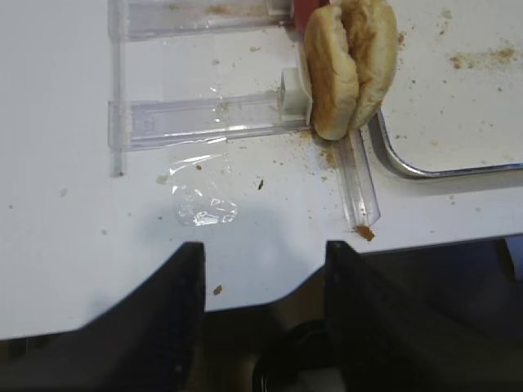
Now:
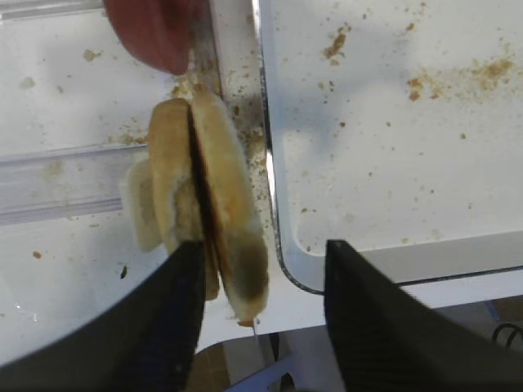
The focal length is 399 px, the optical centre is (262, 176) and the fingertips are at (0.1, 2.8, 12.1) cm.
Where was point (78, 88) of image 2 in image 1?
[244, 65]
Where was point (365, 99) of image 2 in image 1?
[425, 67]
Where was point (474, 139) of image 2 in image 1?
[508, 91]
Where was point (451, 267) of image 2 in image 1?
out of view
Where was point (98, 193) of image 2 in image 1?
[248, 124]
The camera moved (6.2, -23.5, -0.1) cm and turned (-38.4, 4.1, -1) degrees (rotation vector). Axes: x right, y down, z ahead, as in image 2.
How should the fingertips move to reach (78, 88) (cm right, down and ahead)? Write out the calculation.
In image 1: (244, 65)
Lens distortion: small
Without the rotation = (244, 65) rotated by (38.4, -4.1, 1) degrees = (200, -377)
Disparity in y = -377 - 88 = -465 px
Pixels from centre = -377 - 176 = -553 px
Depth = (focal length * move down - pixels from centre * move ahead) / disparity = (399 * (-23.5) - (-553) * (-0.1)) / (-465) = (-9376.5 - 55.3) / (-465) = -9431.8 / (-465) = 20.3 cm
Right of the camera = (x - centre x) * depth / focal length = (78 - 262) * 20.3 / 399 = -9.4 cm
Down from the camera = (y - centre y) * depth / focal length = (88 - 176) * 20.3 / 399 = -4.5 cm
From the fingertips = (right, down, depth) - fingertips = (-9.4, -4.5, 20.3) - (0.1, 2.8, 12.1) = (-9.5, -7.3, 8.2) cm
Would the fingertips close on that exact spot? no
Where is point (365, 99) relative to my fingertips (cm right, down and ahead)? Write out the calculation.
In image 1: (425, 67)
Lens distortion: small
Without the rotation = (425, 67) rotated by (38.4, -4.1, 1) degrees = (484, -345)
Disparity in y = -345 - 99 = -444 px
Pixels from centre = -345 - 176 = -521 px
Depth = (focal length * move down - pixels from centre * move ahead) / disparity = (399 * (-23.5) - (-521) * (-0.1)) / (-444) = (-9376.5 - 52.1) / (-444) = -9428.6 / (-444) = 21.2 cm
Right of the camera = (x - centre x) * depth / focal length = (365 - 262) * 21.2 / 399 = 5.5 cm
Down from the camera = (y - centre y) * depth / focal length = (99 - 176) * 21.2 / 399 = -4.1 cm
From the fingertips = (right, down, depth) - fingertips = (5.5, -4.1, 21.2) - (0.1, 2.8, 12.1) = (5.4, -6.9, 9.1) cm
Would the fingertips close on that exact spot? no
